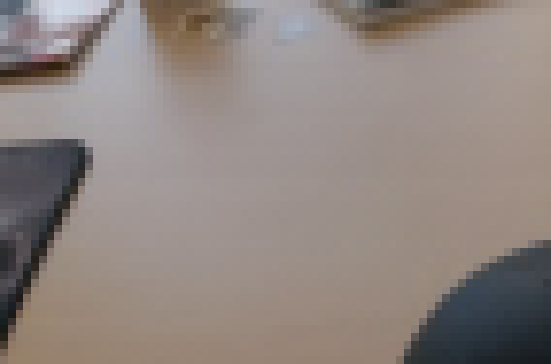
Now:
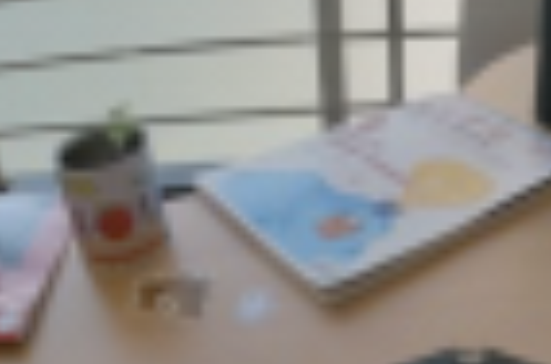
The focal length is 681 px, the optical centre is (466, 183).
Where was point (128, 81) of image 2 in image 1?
out of view
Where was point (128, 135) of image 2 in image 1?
out of view
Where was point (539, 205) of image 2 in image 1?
out of view
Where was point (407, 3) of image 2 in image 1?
out of view
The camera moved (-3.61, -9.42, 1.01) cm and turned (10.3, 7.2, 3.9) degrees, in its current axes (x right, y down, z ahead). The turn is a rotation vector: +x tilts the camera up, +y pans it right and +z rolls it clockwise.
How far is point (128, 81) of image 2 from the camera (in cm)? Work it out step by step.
Same point in image 1: out of view, so can't triangulate
Depth ≈ 172.6 cm
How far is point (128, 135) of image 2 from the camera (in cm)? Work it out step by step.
Same point in image 1: out of view, so can't triangulate
Depth ≈ 43.5 cm
